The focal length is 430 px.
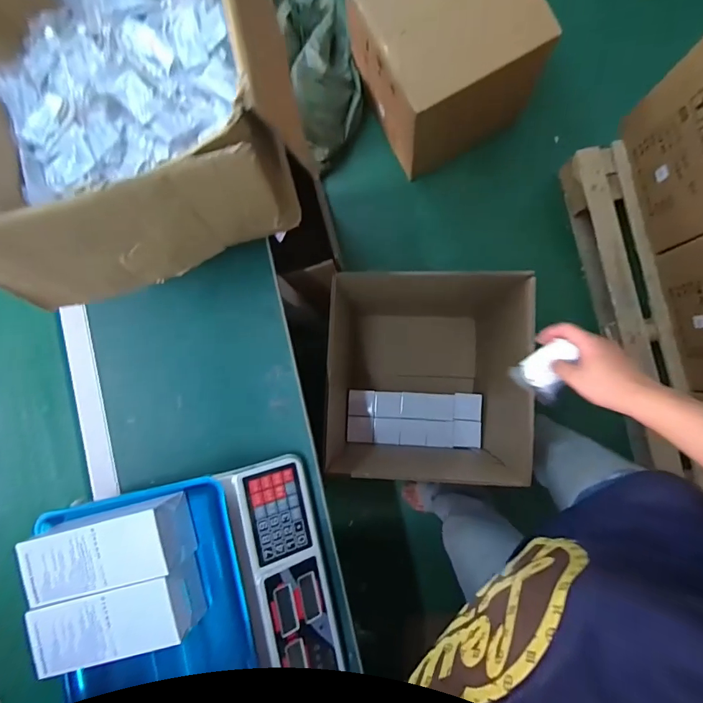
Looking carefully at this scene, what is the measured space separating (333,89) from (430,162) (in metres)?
0.394

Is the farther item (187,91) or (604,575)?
(187,91)

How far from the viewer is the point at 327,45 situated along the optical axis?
1331 millimetres

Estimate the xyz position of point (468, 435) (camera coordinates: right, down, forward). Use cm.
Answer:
(32.5, 23.2, 119.7)

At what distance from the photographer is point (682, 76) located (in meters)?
1.001

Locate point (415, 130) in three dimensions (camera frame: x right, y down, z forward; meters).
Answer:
(0.171, -0.587, 1.147)

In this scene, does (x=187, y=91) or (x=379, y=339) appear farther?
(x=379, y=339)

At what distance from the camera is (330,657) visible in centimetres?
58.3

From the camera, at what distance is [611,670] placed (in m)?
0.204

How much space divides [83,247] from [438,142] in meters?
1.062

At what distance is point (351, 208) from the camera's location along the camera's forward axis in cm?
146.2

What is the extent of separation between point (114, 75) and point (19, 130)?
0.492 feet

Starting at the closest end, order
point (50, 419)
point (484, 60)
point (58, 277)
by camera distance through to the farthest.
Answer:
point (58, 277) < point (50, 419) < point (484, 60)

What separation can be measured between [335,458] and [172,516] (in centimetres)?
70.9

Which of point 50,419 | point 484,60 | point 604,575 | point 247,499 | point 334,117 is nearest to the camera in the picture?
point 604,575

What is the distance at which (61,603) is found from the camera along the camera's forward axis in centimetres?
47.1

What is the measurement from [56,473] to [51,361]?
182mm

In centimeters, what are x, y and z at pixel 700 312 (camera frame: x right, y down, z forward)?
(89.3, -9.9, 110.3)

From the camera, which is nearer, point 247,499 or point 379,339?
point 247,499

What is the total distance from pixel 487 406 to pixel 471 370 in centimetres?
21.4

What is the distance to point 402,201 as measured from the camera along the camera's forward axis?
4.664 ft

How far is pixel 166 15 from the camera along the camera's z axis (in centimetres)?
58.2

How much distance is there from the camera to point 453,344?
4.510ft
